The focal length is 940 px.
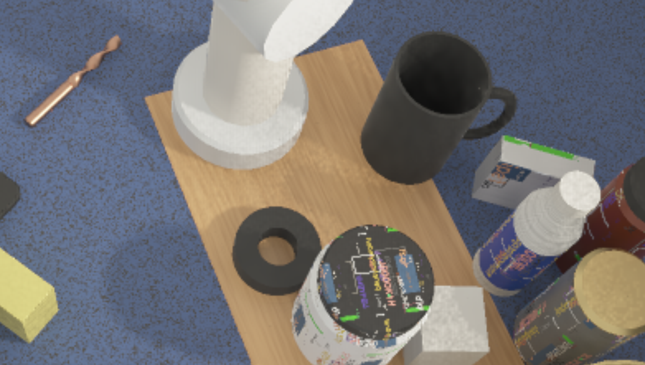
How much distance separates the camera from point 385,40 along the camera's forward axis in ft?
2.845

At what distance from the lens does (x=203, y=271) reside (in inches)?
28.94

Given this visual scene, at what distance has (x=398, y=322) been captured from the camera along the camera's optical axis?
63.0 cm

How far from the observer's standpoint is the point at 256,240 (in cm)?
73.4

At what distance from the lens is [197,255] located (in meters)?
0.740

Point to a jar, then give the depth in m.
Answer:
(639, 208), 0.678 m

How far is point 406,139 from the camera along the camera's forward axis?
0.742 meters

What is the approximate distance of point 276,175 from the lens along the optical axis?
2.571 feet

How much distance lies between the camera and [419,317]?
2.085 feet

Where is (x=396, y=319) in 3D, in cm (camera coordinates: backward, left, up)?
(-63.1, -5.0, -9.3)
